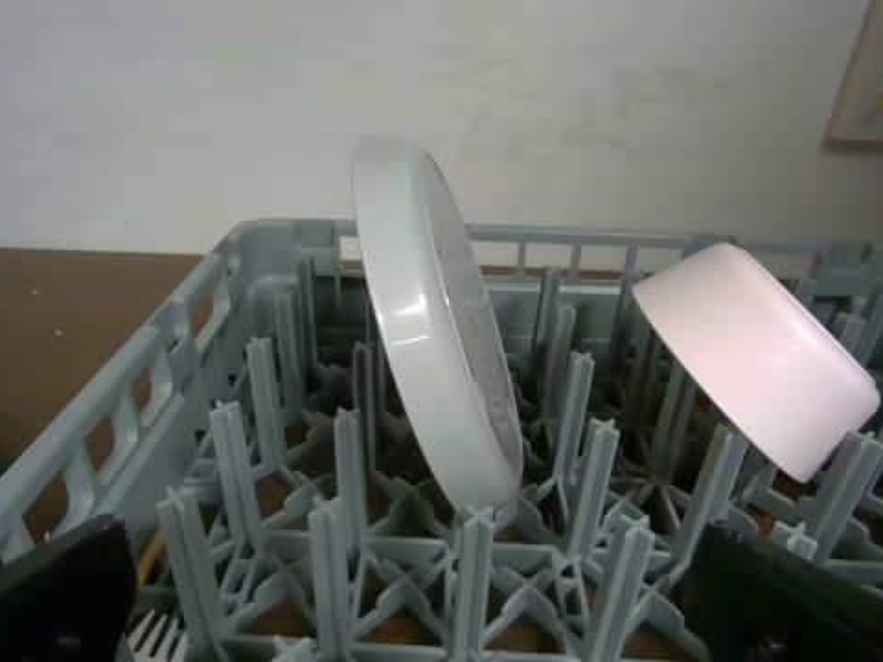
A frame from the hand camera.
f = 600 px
Tell me the sideways distance I'd have to cover to line up with the pale pink bowl at pixel (760, 359). In inches, please. Positive means right.
5.6
From the tips of the fingers, how far is it to the round white plate at pixel (438, 315) (inches)?
4.7
Is the gripper going to be short of the pale pink bowl at pixel (760, 359) even after moving 4 inches in the direction it points? Return a boolean.
True
